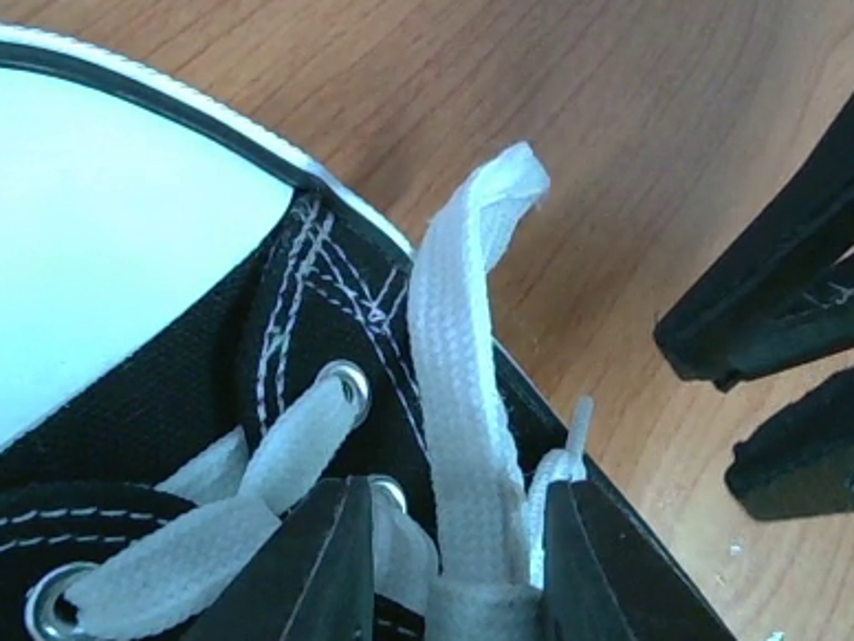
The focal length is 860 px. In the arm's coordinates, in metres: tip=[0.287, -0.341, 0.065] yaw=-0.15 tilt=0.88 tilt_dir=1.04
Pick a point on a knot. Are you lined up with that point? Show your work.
Knot: pixel (485, 637)
Spot straight below the gripper: (460, 535)
Offset right in the image ≈ 0.001 m
Offset up in the image ≈ -0.010 m
Image right, in the arm's axes = (cos(yaw), sin(yaw)) = (cos(-0.15), sin(-0.15)) = (0.989, -0.149)
Image up, in the arm's axes = (-sin(yaw), cos(yaw)) = (0.149, 0.989)
Move = offset right × image right + offset up × image up = 0.001 × (0.989, -0.149) + (-0.010) × (0.149, 0.989) = (-0.001, -0.010) m
New position = tip + move = (0.287, -0.341) + (-0.001, -0.010) = (0.286, -0.351) m
Length of the move = √((-0.001)² + (-0.010)²) = 0.010 m
Lined up (within 0.02 m)? 0.010 < 0.02, so yes
